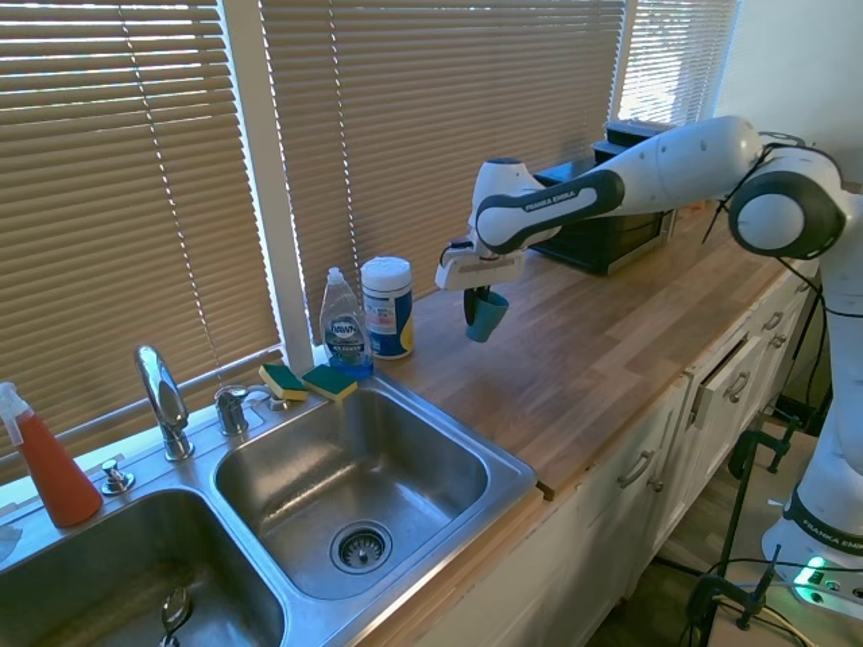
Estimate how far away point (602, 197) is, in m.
0.790
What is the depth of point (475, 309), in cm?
114.4
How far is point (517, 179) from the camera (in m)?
0.968
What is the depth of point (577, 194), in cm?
80.8
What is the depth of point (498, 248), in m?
0.910
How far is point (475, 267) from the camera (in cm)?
107.6
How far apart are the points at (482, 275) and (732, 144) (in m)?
0.505
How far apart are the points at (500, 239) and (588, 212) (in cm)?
15.0
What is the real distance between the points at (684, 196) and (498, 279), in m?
0.431
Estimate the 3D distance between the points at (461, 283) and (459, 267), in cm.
3.7
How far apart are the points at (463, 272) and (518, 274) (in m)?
0.147
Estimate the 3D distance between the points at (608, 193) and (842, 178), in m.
0.294
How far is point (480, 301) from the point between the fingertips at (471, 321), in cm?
5.6
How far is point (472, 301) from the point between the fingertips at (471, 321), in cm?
6.1
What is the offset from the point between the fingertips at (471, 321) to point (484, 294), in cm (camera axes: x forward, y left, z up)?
-3.6, -2.5, 5.6
